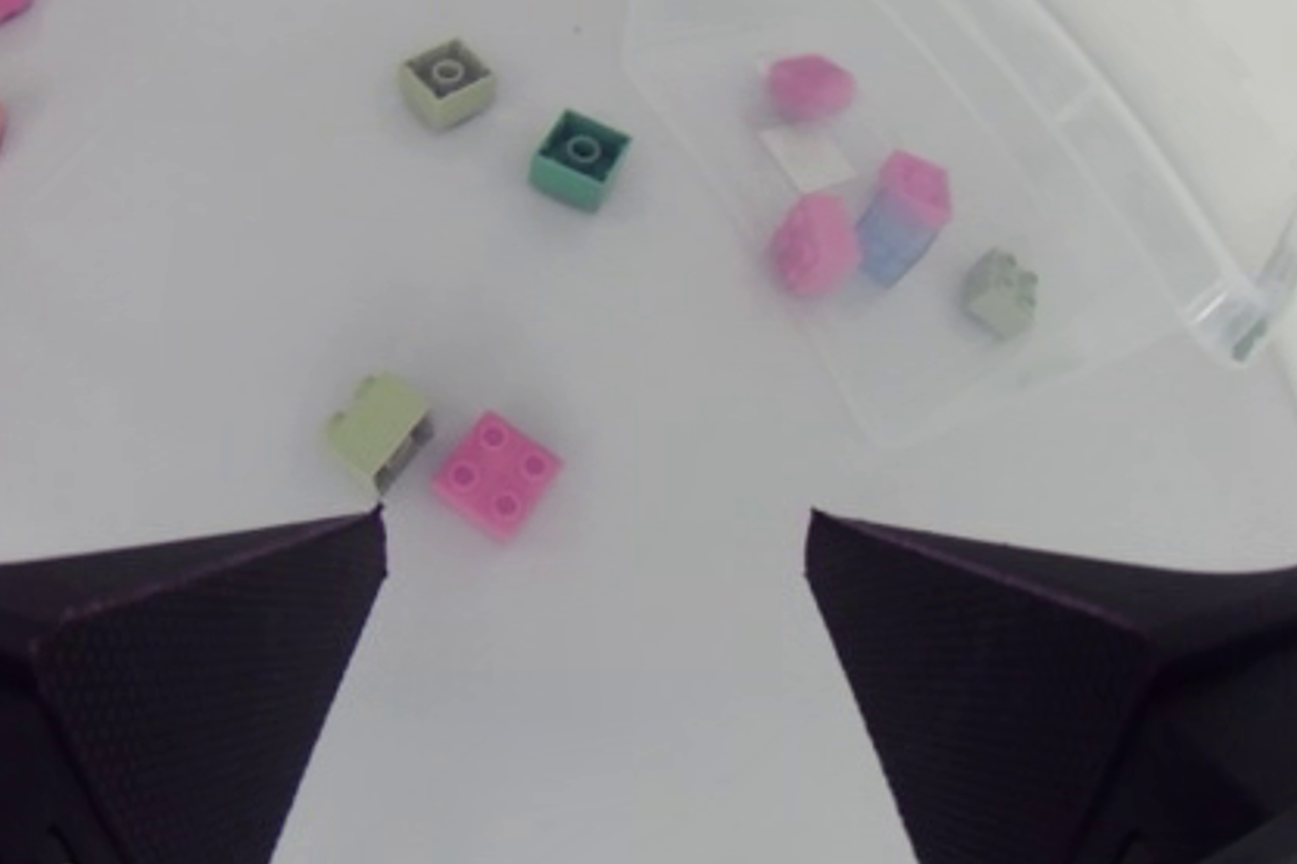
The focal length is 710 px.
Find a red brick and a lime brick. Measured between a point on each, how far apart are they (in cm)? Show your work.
Red brick: at (494, 472), depth ≈ 22.3 cm
Lime brick: at (378, 425), depth ≈ 20.9 cm
Gap across the image ≈ 3.7 cm
Depth gap = 22.3 - 20.9 = 1.4 cm
Straight-line distance = sqrt(gap across the image^2 + depth gap^2) = sqrt(3.7^2 + 1.4^2) = 4.0 cm
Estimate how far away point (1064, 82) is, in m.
0.13
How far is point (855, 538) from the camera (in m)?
0.09
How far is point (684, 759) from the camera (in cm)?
21.1
